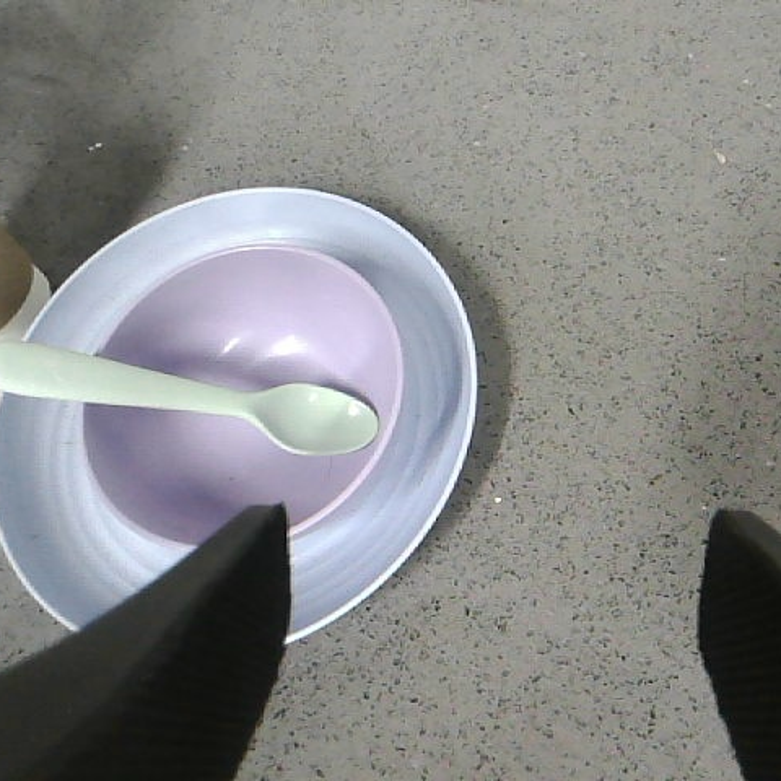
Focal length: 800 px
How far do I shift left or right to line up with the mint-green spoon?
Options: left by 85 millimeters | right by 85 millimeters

left by 85 millimeters

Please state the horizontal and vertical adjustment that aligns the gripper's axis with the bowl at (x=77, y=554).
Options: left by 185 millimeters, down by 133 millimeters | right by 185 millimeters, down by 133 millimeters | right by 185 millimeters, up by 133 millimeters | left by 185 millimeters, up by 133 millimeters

left by 185 millimeters, down by 133 millimeters

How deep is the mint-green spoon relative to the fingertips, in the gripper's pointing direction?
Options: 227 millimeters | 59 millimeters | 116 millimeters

227 millimeters

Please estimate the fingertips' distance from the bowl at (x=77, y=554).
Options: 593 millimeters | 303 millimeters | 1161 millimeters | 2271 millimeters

303 millimeters

